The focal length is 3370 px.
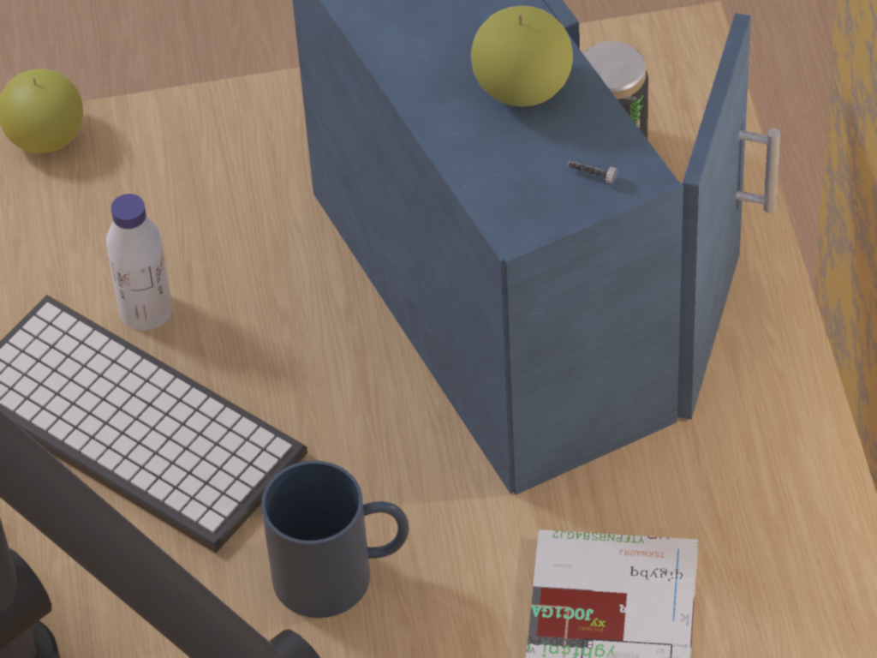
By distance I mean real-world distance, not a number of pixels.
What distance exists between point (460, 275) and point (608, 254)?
0.452 feet

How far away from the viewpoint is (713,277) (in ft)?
9.622

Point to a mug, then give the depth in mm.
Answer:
[322,537], 2912 mm

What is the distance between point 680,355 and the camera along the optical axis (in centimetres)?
290.7

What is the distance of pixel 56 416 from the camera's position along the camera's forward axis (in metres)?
2.991

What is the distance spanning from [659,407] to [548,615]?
223 millimetres

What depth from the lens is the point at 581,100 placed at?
278.5 centimetres

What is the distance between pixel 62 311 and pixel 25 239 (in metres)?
0.108

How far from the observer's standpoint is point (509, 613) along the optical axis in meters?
2.861

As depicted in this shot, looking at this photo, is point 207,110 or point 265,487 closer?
point 265,487

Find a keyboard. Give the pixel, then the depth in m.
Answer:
[139,424], 2.979 m

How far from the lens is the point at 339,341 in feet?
10.001

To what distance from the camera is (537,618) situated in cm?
284.6

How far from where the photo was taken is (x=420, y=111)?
9.136 ft

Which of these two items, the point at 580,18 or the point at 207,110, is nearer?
the point at 207,110

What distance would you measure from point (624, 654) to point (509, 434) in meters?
0.211

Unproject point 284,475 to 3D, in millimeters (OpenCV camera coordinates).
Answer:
(-129, 122, 2827)

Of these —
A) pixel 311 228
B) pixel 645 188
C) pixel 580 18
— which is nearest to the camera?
pixel 645 188

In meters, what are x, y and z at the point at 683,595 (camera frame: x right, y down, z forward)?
(0.207, 0.225, 2.855)
